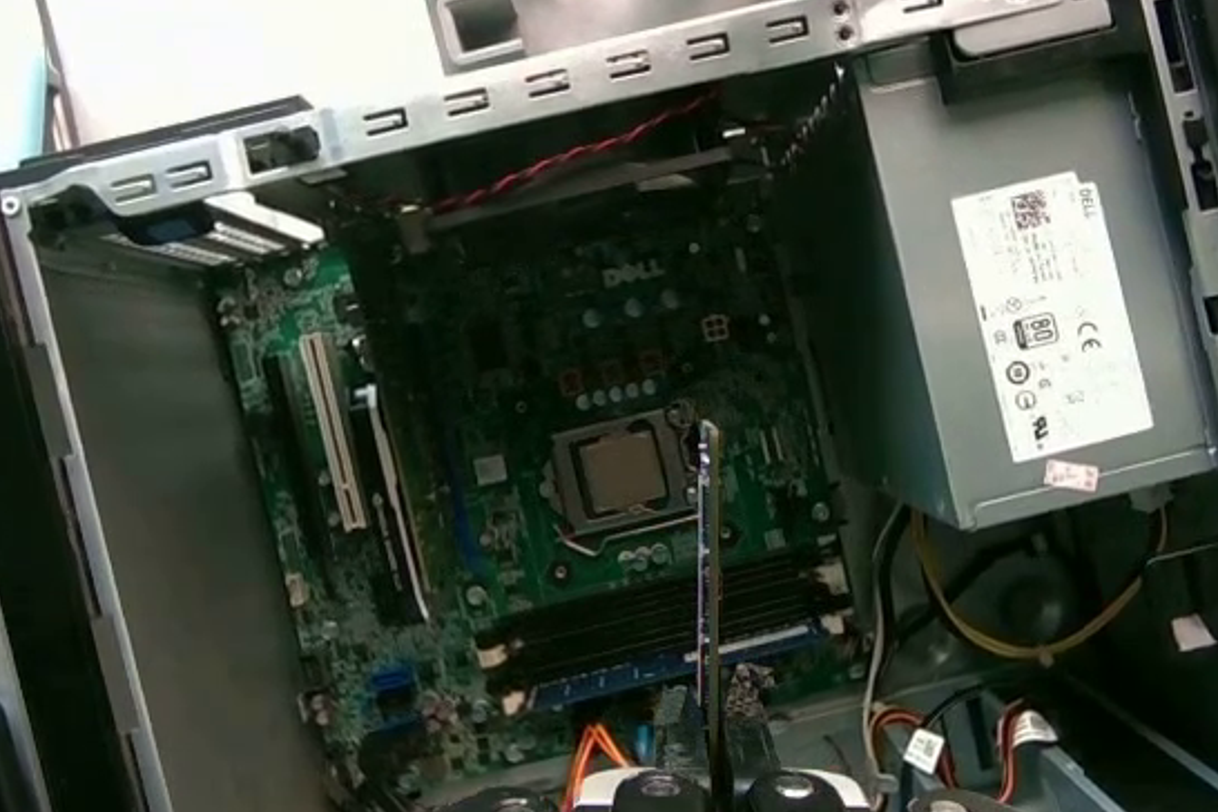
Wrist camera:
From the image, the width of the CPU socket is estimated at 55 millimeters.
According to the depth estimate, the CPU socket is 386 millimeters from the camera.
